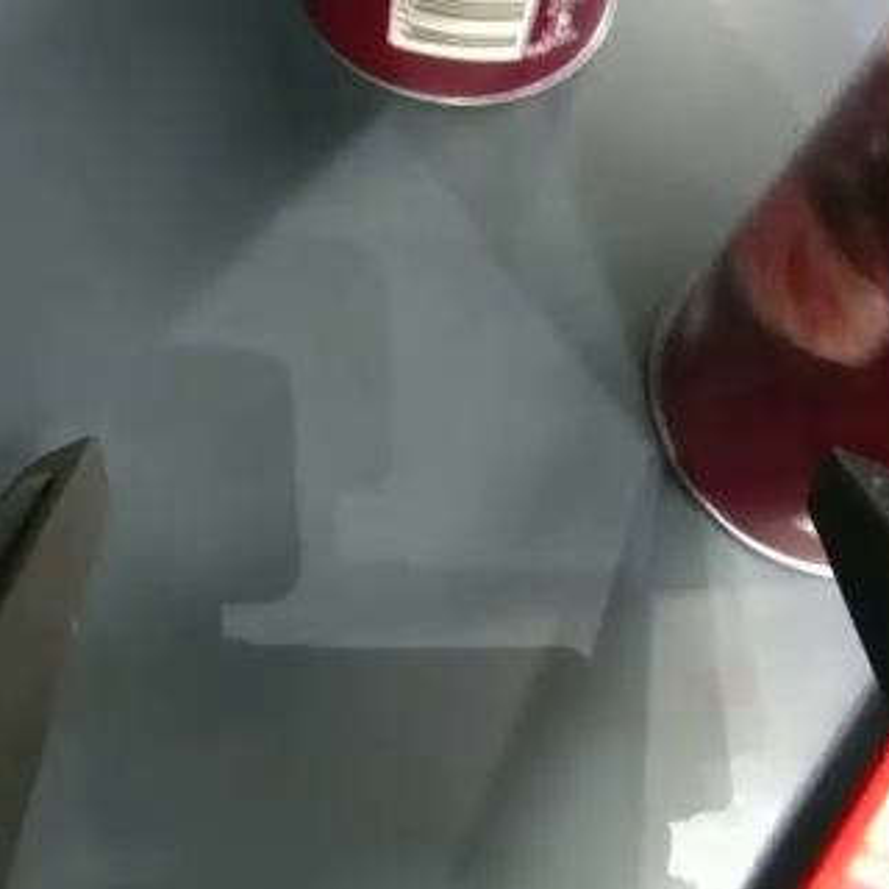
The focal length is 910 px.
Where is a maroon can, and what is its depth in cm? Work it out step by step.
Location: (443, 51)
Edges: (334, 52), (593, 52)
Size in the image = 593 - 334 = 259 px
True size: about 5.1 cm
Distance = focal length * true size / size in the image = 910 * 5.1 / 259 = 17.9 cm
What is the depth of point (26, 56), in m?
0.179
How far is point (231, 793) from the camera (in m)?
0.143
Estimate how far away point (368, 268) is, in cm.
17.0
